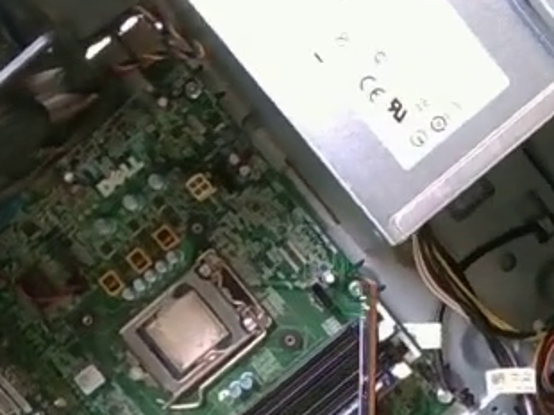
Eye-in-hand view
[INFO] the square processor socket measured width: 7 centimeters
[INFO] distance camera to the square processor socket: 36 centimeters
